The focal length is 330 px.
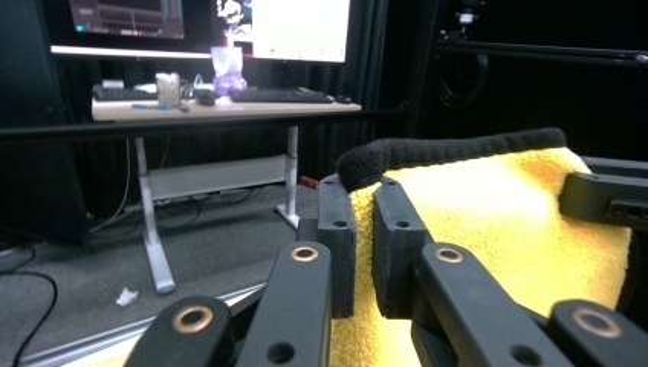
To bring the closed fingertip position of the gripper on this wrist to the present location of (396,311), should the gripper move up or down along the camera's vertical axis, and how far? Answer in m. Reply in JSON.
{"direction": "down", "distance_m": 0.024}

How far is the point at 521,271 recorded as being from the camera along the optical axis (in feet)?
0.537

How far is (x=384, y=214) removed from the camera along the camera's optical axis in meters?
0.085

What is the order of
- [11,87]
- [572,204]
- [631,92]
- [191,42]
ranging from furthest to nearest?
[191,42] → [11,87] → [631,92] → [572,204]

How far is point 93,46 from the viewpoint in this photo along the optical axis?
47.25 inches

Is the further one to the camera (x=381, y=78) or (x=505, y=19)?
(x=381, y=78)

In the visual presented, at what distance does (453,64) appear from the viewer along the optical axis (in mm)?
1381

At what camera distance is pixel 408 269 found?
79mm

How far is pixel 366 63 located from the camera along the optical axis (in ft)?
7.324

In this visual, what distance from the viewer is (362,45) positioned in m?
2.182

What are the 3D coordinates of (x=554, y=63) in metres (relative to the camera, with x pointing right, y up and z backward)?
(0.742, 0.390, -1.065)

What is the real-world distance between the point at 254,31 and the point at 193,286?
44.94 inches

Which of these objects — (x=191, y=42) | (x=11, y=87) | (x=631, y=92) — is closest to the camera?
(x=631, y=92)

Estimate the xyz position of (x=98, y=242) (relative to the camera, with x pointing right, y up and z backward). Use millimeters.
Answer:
(-1094, -282, -1594)

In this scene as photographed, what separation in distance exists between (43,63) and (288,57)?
918 millimetres

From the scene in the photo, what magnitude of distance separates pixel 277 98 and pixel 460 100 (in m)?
0.765

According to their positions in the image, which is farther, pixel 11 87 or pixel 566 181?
pixel 11 87

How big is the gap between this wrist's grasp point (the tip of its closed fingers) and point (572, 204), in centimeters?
12.3

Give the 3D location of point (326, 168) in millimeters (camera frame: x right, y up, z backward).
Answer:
(13, 114, -2494)

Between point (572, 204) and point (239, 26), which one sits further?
point (239, 26)

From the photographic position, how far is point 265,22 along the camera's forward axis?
4.845 ft

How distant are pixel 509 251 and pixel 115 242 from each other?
72.44 inches

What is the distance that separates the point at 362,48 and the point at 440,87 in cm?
91.1

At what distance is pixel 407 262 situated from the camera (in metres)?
0.079

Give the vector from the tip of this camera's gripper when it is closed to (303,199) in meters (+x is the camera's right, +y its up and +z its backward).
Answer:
(-0.151, -0.095, -2.103)

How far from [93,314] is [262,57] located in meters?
1.247

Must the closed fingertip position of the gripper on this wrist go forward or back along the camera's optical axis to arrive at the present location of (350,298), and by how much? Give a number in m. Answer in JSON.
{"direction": "back", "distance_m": 0.032}
